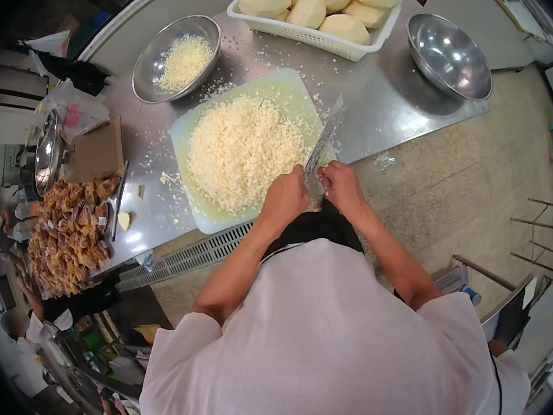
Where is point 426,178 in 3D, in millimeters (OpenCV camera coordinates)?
(1109, -215, 1280)

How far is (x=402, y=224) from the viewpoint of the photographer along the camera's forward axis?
53.86 inches

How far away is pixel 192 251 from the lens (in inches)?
64.60

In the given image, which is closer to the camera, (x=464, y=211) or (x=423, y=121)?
(x=423, y=121)

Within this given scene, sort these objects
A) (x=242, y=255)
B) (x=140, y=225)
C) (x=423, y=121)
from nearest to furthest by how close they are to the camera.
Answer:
(x=242, y=255) → (x=423, y=121) → (x=140, y=225)

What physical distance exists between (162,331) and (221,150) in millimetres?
399

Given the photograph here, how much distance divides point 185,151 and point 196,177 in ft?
0.263

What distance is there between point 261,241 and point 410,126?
48.6 cm

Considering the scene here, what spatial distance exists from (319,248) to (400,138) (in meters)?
0.365

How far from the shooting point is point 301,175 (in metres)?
0.382

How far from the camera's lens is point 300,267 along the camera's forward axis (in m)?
0.344

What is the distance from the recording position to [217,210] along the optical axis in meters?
0.529

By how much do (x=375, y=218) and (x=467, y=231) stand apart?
68.65 inches

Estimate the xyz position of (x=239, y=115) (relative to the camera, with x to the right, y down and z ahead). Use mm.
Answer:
(-86, -208, 449)

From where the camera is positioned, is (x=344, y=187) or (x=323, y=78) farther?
(x=323, y=78)

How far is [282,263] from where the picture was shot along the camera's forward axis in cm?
36.9

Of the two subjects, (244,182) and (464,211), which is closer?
(244,182)

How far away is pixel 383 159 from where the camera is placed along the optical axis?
52.65 inches

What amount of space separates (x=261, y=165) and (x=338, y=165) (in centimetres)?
17.2

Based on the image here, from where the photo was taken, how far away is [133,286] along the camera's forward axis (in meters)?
1.862

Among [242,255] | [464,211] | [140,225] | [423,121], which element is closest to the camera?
[242,255]

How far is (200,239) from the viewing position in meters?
1.586

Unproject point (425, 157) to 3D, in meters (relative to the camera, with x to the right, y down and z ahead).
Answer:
(1.123, -0.385, 1.284)
